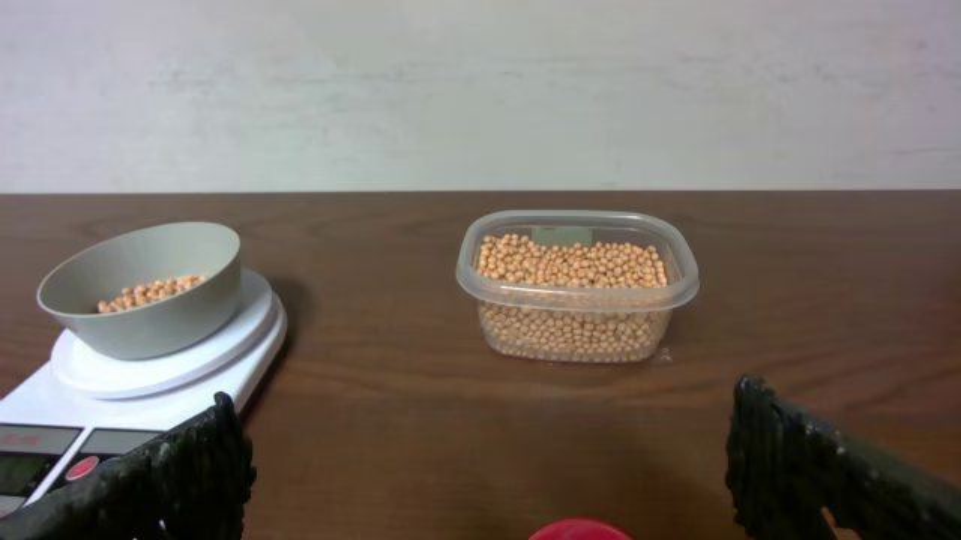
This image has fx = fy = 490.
Which direction, left or right, aligns the end effector with the bowl at <174, 249>? Answer in a sentence.

From the hand's current position, the bowl at <174, 249> is to the left.

The scale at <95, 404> is on the left or the right of the end effector? Answer in a sentence.

The scale lies to the gripper's left.

The scale — how far ahead of the fingertips along the approach axis? Answer in a sentence.

Measured along the approach axis, the fingertips are short of the scale by 16.4 cm.

What forward advance puts the fingertips level with the bowl at <174, 249>? Answer in a sentence.

Along where the gripper points, the separation between its tips and the bowl at <174, 249> is 27.1 cm.

